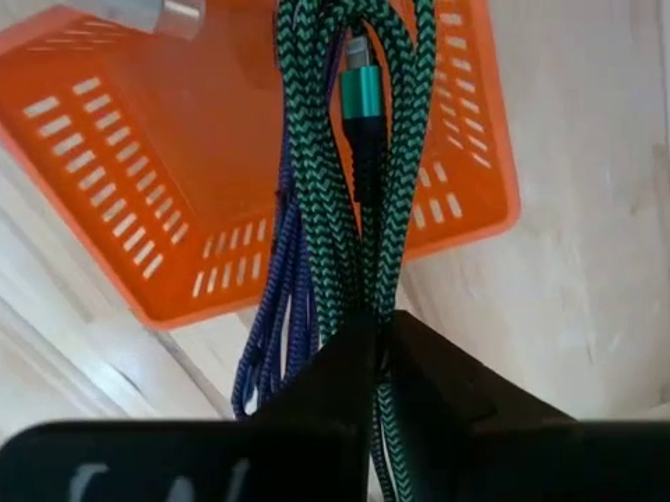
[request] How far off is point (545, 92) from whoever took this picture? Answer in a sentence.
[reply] In camera coordinates, point (545, 92) has a depth of 19.1 cm.
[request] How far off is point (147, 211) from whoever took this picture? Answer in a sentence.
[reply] In camera coordinates, point (147, 211) has a depth of 19.4 cm.
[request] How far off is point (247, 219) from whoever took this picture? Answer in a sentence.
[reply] In camera coordinates, point (247, 219) has a depth of 21.8 cm.
